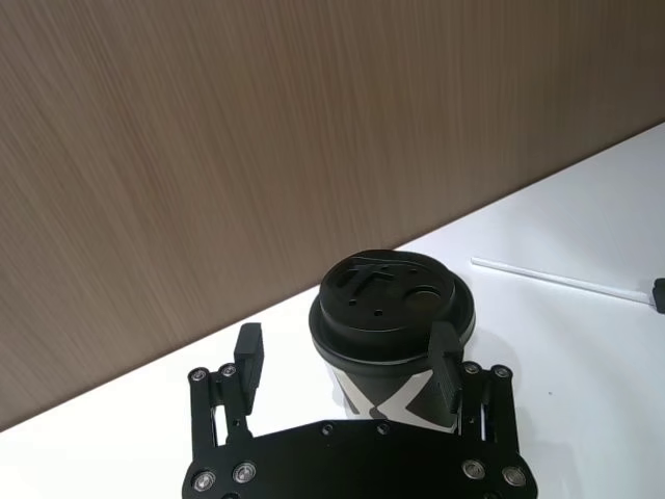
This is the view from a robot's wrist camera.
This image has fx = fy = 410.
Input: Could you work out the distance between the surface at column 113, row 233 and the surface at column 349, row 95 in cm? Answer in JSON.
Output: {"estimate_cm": 23.2}
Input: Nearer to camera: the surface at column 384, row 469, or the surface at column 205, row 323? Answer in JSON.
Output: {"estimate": "surface at column 384, row 469"}
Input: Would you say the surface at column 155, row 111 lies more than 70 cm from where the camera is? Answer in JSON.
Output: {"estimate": false}
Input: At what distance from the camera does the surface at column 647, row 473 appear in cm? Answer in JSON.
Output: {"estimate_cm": 21.3}
